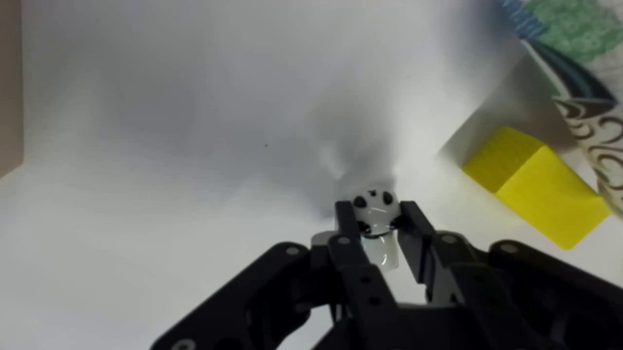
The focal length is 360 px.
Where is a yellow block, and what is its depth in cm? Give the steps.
Position in the image: (516, 166)
Opposite edges: (485, 143), (593, 228)
Apparent span = sqrt((593 - 485)^2 + (228 - 143)^2) = 137 px
Actual span: about 6.4 cm
Depth = focal length * actual span / apparent span = 360 * 6.4 / 137 = 16.8 cm
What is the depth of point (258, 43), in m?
0.142
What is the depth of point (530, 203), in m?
0.160
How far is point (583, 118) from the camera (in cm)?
12.6
